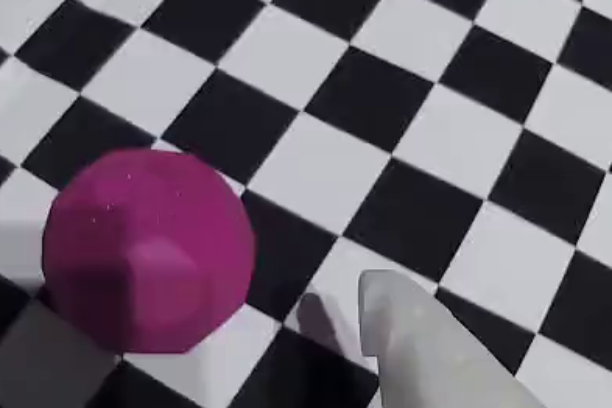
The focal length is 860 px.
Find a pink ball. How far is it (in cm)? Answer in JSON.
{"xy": [148, 240], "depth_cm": 12.1}
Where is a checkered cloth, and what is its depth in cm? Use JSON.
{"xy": [449, 78], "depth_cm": 17.4}
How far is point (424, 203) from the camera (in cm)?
15.8
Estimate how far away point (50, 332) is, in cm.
14.4
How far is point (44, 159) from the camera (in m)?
0.163
